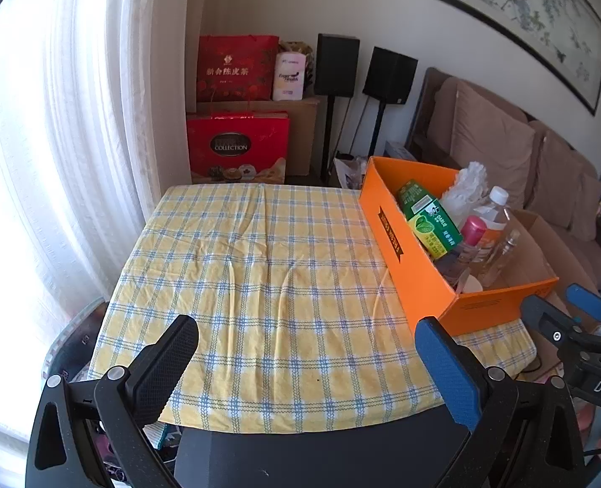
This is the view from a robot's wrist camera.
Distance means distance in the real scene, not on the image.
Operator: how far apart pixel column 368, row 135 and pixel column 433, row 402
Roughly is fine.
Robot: roughly 1134 mm
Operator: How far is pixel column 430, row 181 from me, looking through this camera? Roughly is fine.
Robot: roughly 452 mm
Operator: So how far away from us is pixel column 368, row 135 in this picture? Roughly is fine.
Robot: roughly 1108 mm
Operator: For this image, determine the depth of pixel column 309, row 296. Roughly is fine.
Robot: roughly 307 mm
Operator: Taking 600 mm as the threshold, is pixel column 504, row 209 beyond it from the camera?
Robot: nope
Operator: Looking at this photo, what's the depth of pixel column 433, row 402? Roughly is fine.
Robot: roughly 211 mm
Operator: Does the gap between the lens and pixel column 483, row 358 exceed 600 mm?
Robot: nope
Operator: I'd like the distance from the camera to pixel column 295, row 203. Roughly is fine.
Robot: roughly 450 mm
